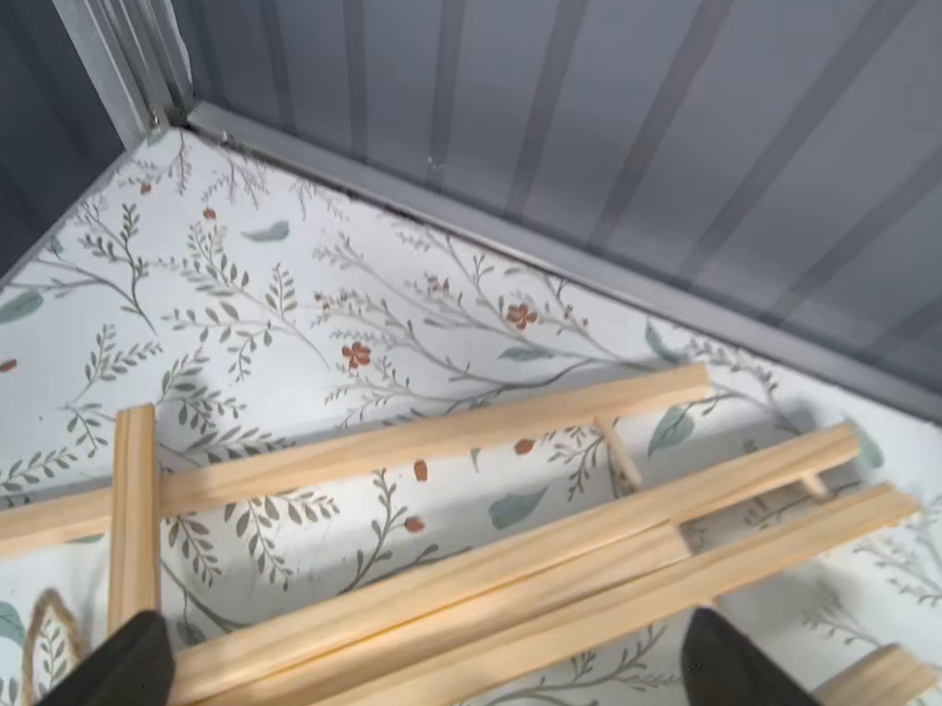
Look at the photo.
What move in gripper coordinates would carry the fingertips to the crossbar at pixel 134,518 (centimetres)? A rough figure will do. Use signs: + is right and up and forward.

(-11, -6, 9)

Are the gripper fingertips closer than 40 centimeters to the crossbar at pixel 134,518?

Yes

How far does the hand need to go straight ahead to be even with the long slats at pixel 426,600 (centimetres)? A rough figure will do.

8

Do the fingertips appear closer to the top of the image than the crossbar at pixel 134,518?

No

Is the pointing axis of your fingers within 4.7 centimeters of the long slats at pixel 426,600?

No

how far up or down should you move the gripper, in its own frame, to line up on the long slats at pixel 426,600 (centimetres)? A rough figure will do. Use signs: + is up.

-9

